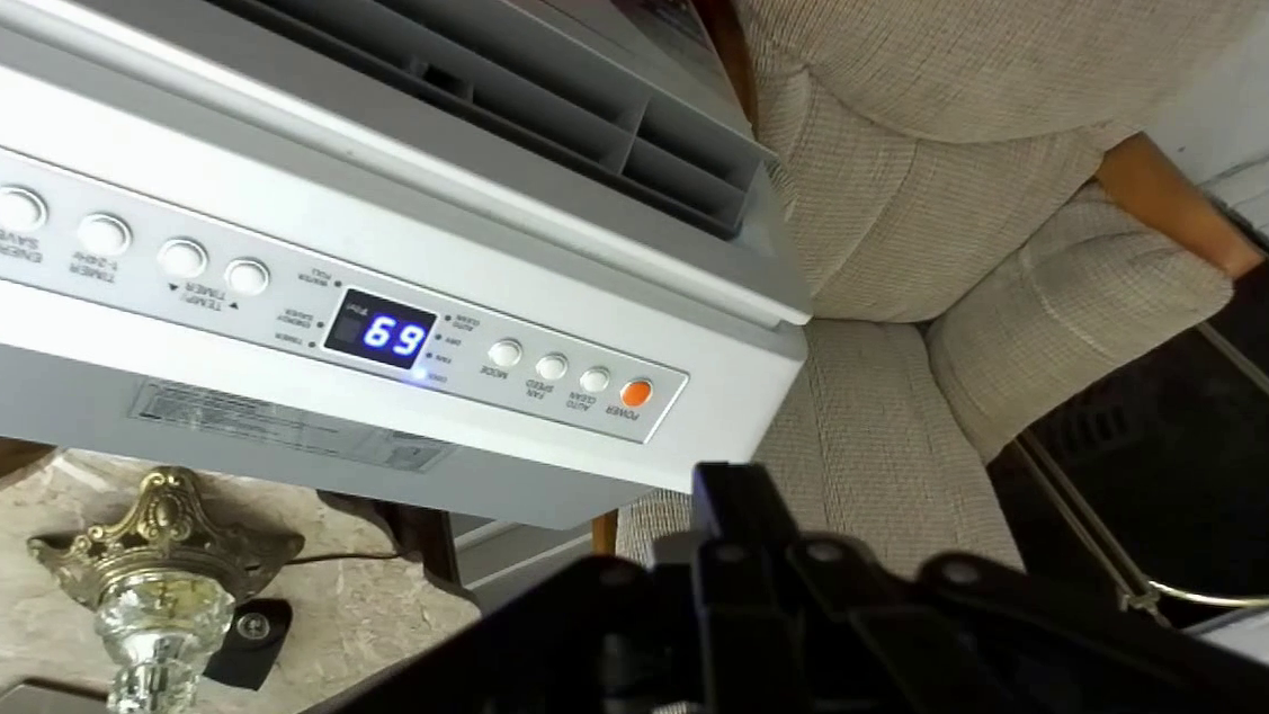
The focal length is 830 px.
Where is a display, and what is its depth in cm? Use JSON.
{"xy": [383, 328], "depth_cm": 34.8}
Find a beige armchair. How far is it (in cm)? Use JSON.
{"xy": [948, 108], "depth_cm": 76.3}
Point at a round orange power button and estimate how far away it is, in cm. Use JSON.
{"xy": [639, 390], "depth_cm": 41.7}
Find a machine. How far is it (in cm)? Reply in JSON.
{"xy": [348, 246], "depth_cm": 32.2}
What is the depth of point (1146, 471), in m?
1.72
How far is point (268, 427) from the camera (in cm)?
40.8
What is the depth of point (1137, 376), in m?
1.75
